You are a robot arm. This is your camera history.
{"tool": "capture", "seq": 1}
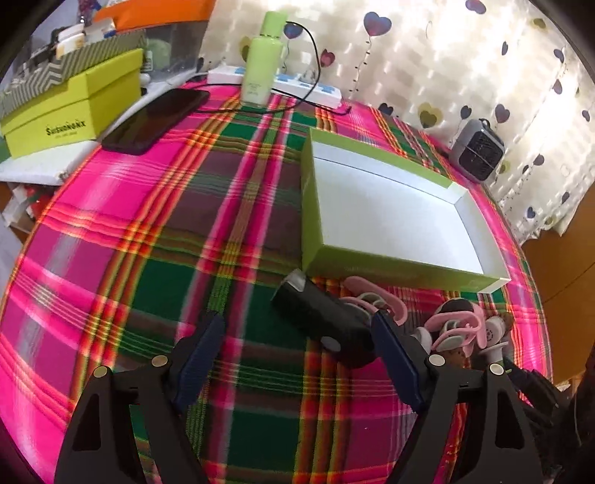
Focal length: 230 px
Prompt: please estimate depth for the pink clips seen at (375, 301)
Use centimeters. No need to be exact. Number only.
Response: 14

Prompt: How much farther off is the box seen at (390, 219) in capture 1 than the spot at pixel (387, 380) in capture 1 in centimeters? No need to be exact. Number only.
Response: 8

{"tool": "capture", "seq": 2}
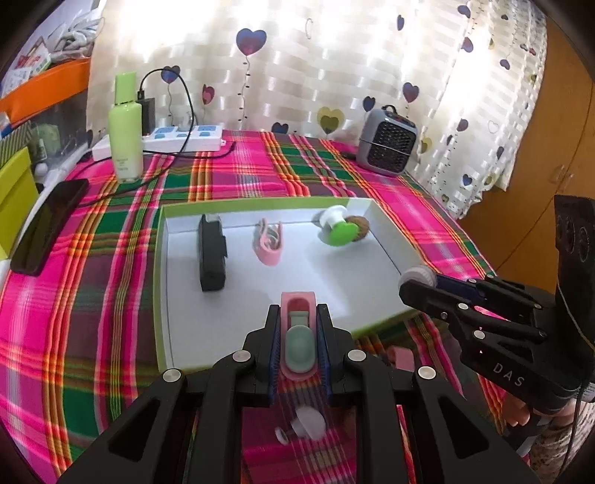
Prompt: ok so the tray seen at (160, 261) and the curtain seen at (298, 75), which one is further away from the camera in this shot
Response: curtain

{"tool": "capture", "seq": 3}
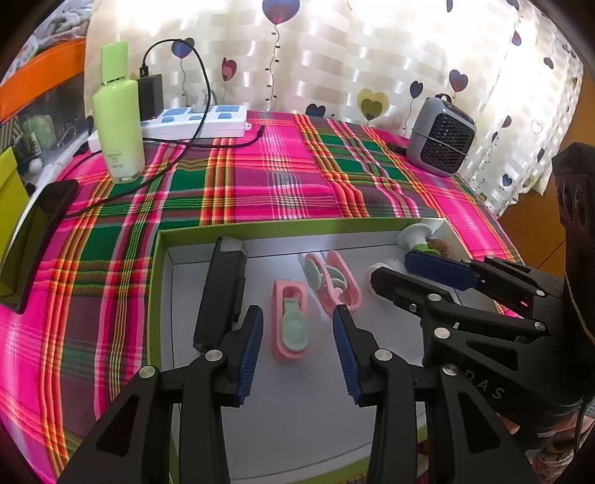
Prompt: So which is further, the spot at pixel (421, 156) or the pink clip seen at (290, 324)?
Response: spot at pixel (421, 156)

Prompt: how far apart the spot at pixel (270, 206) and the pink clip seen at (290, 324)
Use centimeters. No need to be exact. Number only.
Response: 11

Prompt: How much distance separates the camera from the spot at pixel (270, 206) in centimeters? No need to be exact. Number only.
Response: 20

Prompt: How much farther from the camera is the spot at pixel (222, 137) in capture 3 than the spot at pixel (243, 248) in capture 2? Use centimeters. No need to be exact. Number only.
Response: 5

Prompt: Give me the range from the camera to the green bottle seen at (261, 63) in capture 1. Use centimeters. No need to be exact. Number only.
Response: 22

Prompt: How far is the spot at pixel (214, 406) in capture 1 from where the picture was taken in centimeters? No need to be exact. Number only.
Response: 10

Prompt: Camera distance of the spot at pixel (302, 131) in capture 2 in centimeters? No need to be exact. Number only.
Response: 52

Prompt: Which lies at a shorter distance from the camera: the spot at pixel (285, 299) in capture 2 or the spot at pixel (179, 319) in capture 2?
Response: spot at pixel (285, 299) in capture 2

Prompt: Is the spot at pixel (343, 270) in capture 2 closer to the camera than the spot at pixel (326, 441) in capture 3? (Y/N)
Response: N

